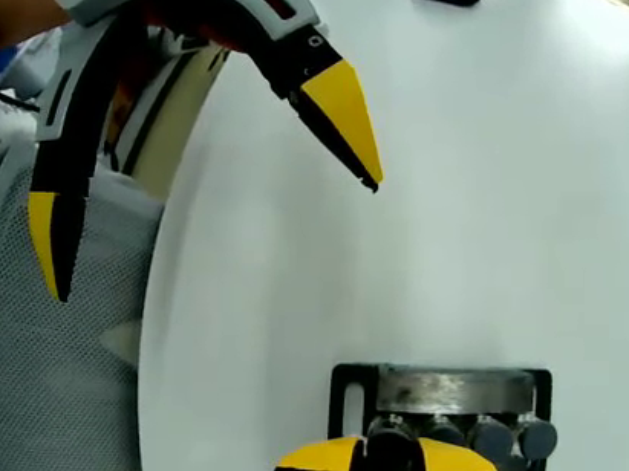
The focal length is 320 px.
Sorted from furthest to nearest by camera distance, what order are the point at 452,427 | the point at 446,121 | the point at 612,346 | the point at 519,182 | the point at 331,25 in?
1. the point at 331,25
2. the point at 446,121
3. the point at 519,182
4. the point at 612,346
5. the point at 452,427

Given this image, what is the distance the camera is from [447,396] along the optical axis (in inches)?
4.98

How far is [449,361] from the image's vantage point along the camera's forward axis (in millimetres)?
171

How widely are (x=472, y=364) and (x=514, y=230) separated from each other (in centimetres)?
9.8

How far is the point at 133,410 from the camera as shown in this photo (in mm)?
225

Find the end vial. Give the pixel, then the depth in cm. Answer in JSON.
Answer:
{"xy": [389, 438], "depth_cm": 10.3}

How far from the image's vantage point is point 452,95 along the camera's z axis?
0.829 ft

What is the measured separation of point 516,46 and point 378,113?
202 mm

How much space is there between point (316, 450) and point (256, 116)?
27.6 cm

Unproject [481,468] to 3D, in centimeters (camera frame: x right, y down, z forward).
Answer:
(4.4, 6.4, 6.4)

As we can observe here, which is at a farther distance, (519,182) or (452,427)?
(519,182)

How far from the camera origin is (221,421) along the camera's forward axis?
190 millimetres

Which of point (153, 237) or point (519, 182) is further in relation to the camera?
point (153, 237)

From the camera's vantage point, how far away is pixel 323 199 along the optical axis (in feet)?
0.771

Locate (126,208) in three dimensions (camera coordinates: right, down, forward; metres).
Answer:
(-0.166, -0.030, 0.252)

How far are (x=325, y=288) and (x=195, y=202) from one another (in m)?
0.139

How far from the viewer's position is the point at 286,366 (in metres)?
0.194

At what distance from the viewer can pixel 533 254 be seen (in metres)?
0.183
